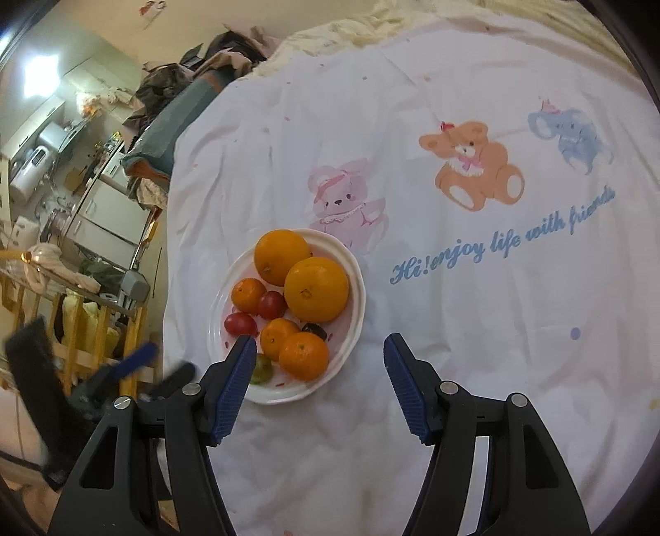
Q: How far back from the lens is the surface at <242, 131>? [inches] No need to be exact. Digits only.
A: 20
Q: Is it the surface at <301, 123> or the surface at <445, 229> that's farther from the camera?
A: surface at <301, 123>
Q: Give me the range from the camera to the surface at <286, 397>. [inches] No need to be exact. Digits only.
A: 8
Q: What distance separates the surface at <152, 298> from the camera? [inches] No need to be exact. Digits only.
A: 60
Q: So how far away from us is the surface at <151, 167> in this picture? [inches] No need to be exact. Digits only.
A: 16
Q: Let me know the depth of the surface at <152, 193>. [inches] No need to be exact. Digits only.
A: 28
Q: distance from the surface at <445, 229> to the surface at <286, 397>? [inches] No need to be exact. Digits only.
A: 8
